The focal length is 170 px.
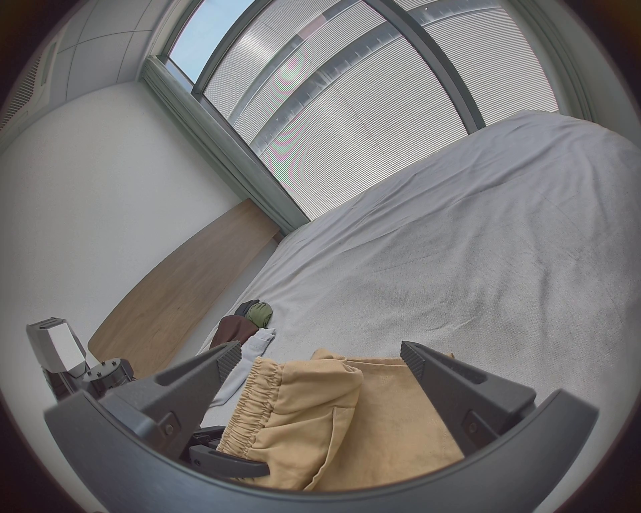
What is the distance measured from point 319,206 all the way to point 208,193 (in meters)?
0.91

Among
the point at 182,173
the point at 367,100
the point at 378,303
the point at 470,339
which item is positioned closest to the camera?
the point at 470,339

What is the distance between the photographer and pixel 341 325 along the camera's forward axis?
12.96 inches

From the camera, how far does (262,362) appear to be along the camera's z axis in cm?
13.2

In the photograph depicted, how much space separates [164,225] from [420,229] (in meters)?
1.33

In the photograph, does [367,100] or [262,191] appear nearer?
[367,100]

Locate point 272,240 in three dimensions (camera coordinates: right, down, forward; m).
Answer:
(-0.397, -0.137, 1.427)

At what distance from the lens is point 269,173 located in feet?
4.28

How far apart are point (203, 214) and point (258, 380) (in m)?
1.33

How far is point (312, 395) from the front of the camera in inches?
4.73

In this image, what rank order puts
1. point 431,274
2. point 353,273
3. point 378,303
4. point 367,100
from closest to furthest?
point 431,274 < point 378,303 < point 353,273 < point 367,100

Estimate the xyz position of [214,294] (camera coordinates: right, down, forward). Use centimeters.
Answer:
(-63.3, 22.8, 92.7)

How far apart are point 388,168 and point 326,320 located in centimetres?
108.4

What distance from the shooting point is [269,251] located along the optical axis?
4.455 ft

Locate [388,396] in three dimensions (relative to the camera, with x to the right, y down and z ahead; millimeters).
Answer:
(87, 178, 175)

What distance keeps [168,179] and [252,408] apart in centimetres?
151.0

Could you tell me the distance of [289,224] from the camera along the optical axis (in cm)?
142.5

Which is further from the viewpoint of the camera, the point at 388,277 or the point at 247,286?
the point at 247,286

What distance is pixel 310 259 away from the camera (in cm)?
68.4

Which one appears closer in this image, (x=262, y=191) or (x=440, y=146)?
(x=440, y=146)

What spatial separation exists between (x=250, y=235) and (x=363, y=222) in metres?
0.94

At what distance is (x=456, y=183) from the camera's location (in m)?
0.41

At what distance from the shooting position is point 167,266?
0.78 m
